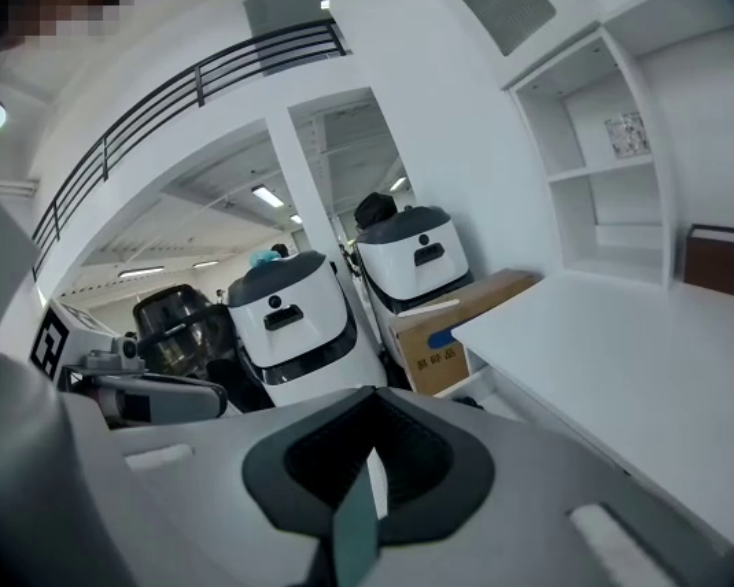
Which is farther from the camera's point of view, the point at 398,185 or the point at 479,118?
the point at 398,185

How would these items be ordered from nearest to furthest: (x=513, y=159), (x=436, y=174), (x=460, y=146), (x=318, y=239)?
(x=513, y=159) < (x=460, y=146) < (x=436, y=174) < (x=318, y=239)

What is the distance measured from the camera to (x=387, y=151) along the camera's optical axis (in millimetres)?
3316

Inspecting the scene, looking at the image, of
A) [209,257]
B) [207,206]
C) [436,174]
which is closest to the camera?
[436,174]

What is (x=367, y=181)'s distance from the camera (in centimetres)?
430.2

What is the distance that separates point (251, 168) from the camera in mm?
2342

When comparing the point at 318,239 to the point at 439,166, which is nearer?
the point at 439,166

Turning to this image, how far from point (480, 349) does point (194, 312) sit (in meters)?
1.066

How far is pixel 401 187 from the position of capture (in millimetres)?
4373

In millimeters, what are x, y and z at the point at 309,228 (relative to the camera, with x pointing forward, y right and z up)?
(1581, -460, 515)

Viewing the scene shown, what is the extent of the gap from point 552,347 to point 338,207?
4683 mm

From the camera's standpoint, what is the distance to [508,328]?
0.345m

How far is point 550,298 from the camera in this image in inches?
14.08

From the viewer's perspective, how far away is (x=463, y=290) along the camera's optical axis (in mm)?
802

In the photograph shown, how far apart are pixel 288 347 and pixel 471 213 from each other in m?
1.161

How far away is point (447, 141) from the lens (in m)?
0.930

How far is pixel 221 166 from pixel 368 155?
235.7 cm

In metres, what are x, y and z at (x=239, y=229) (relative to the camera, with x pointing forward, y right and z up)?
(4.077, -2.802, 1.381)

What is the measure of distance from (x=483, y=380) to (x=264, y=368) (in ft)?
2.877

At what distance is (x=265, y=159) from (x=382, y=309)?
2.605 meters

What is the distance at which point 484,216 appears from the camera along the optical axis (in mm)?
942

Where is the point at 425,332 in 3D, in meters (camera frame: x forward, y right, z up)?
(0.697, 0.205, -0.137)
